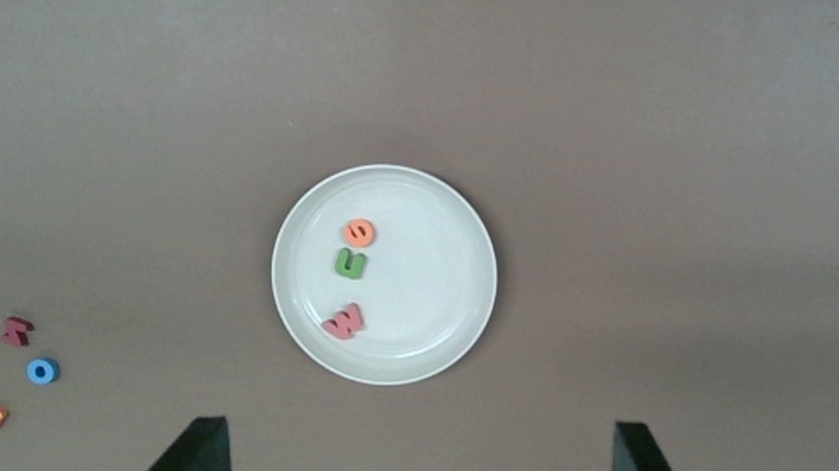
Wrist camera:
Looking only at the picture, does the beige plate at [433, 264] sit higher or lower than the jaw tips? Higher.
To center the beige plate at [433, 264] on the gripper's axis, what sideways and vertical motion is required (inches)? Left by 0.7 inches, down by 1.9 inches.
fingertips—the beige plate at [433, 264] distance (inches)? 16.8 inches.
